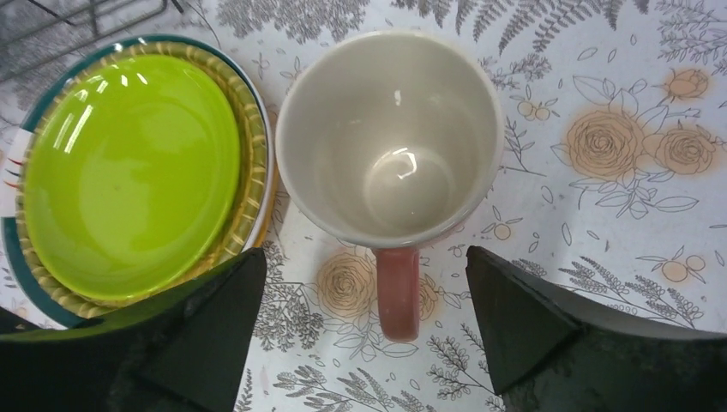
[request] Is the mug near (x=399, y=72) leftward or rightward of the gripper?
[reply] Right
[request] Estimate how far from the lens the mug near (x=399, y=72) is. Use centimeters. A rough figure will do. Don't use digits.
[reply] Fifteen centimetres
